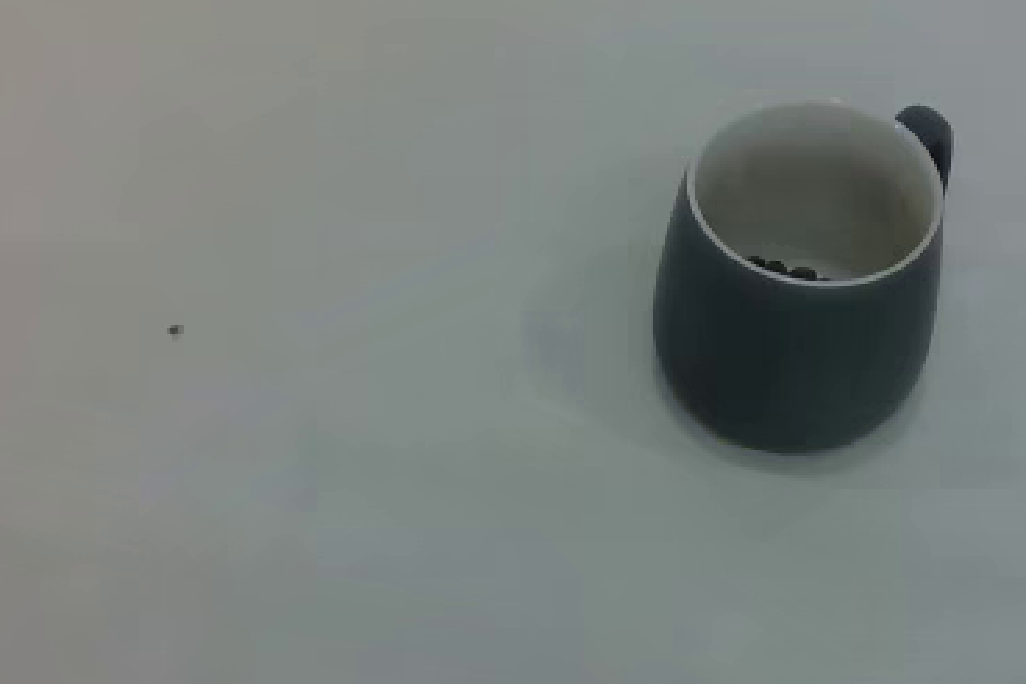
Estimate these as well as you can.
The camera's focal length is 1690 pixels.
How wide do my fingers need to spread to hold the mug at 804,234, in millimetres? 86 mm
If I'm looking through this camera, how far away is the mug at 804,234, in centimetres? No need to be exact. 57 cm
